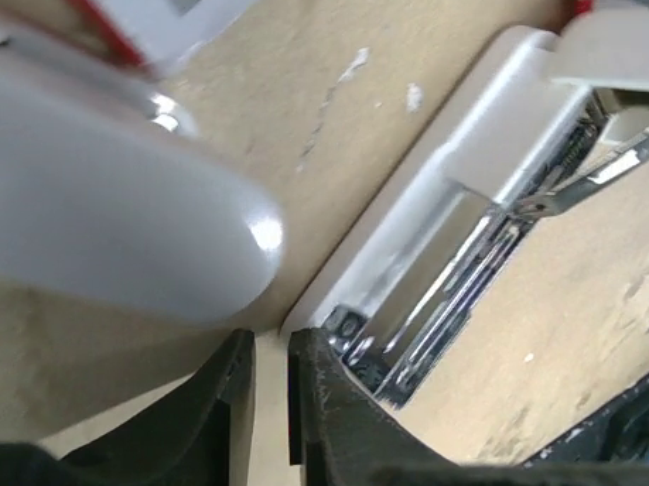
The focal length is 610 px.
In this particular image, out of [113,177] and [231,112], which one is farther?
[231,112]

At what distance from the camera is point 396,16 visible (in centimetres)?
12.9

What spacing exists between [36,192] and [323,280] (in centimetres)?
9.4

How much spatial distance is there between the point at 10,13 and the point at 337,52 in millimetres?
62

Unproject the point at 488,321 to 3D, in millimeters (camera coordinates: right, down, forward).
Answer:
(61, 29, 227)

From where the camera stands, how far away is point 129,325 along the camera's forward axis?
5.02 inches

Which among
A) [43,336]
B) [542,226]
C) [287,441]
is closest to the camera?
[43,336]

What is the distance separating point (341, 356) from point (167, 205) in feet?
0.286

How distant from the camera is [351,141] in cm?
14.0

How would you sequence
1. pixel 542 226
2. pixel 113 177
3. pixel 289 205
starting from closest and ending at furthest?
pixel 113 177 < pixel 289 205 < pixel 542 226

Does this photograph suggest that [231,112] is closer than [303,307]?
Yes

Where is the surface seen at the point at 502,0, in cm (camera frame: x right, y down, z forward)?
(4.3, -5.9, 14.7)

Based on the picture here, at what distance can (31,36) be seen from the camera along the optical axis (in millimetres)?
80

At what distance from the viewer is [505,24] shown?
15.1 cm

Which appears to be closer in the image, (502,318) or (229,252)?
(229,252)

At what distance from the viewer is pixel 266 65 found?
0.382 feet

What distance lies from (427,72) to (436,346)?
6.7cm

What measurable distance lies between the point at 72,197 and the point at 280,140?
0.065 metres

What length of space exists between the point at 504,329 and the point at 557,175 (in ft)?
0.341

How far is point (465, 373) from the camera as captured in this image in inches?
9.38

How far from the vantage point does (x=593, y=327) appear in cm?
29.8

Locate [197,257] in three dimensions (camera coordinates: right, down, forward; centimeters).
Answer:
(-1.6, 0.2, 7.8)

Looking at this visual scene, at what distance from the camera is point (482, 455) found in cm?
29.6
